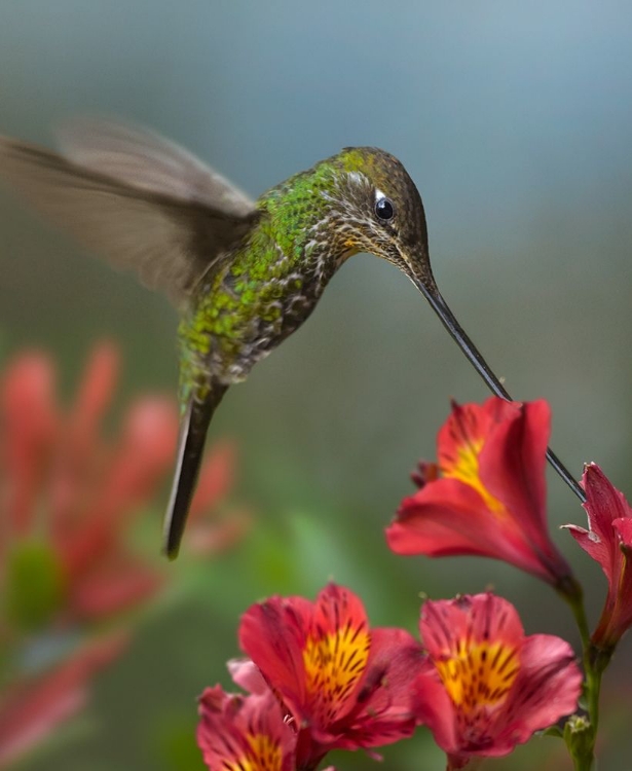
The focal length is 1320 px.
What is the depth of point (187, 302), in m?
0.48
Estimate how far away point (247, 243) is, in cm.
45.2
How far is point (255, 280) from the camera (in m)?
0.45
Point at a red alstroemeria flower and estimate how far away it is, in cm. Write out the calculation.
Pixel: (485, 491)
Endpoints: (467, 553), (512, 403)
Span in the image = √((512 - 467)² + (553 - 403)²) = 157 px
Actual span ≈ 4.5 cm
Depth = focal length × actual span / span in the image = 1320 × 4.5 / 157 = 37.8 cm
